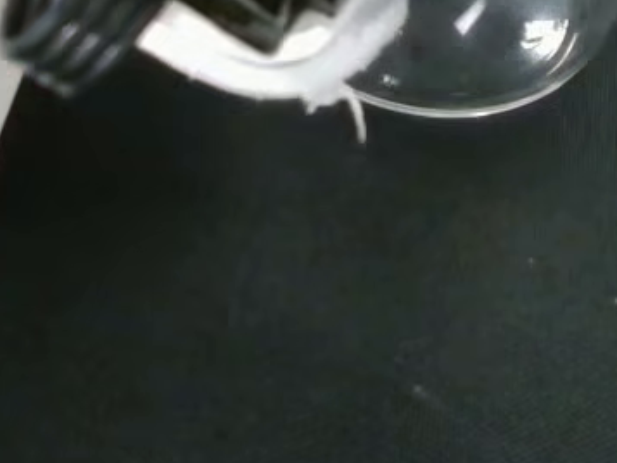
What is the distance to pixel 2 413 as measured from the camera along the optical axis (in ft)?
0.450

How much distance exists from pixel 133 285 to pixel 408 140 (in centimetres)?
4.7

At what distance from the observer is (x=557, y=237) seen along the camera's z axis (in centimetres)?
15.5

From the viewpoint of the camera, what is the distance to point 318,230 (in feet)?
0.500

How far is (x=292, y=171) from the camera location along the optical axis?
0.514 feet

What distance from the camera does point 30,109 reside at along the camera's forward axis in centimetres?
15.8

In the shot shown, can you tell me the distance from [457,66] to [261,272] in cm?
4.6

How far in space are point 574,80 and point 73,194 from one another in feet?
0.262

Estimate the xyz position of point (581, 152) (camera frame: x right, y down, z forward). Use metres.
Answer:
(0.042, -0.012, 0.162)

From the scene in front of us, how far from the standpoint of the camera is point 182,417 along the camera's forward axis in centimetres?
13.8

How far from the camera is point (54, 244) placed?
14.8cm

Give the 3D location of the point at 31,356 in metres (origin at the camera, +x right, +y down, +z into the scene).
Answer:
(-0.036, 0.016, 0.141)

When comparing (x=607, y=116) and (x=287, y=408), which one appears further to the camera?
(x=607, y=116)

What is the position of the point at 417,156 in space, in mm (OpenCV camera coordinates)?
(16, -11, 159)

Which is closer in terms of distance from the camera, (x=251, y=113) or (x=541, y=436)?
(x=541, y=436)

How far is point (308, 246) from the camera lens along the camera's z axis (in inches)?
5.95

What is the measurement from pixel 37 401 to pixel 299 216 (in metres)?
0.043

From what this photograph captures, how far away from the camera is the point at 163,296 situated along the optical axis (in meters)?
0.146

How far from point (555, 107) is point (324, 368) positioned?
5.8cm

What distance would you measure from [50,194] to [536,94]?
7.5 cm
